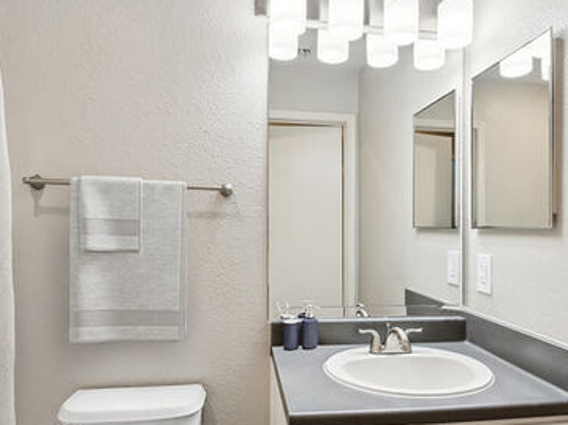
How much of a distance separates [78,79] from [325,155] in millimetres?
852

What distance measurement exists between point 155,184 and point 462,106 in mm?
1122

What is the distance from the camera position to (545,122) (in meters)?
1.32

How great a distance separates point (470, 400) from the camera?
46.5 inches

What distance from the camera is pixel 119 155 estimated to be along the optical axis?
1712 millimetres

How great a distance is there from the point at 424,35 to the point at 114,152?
3.86ft

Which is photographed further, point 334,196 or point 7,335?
point 334,196

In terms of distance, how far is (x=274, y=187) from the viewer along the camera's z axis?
5.84 feet

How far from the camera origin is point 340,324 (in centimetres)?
176

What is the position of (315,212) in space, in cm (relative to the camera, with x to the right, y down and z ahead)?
(12, 0, 178)

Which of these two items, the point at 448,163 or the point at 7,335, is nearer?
the point at 7,335

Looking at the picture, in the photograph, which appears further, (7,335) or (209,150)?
(209,150)

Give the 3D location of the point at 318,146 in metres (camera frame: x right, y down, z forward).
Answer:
(0.13, -0.24, 1.79)

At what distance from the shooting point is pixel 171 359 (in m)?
1.73

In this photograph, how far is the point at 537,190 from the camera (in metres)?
1.35

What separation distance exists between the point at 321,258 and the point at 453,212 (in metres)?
0.52

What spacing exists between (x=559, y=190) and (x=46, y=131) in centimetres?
155

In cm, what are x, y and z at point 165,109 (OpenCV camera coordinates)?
(-39, -35, 173)

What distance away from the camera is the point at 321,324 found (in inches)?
69.1

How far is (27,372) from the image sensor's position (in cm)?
168

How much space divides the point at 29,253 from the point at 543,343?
1.57 metres
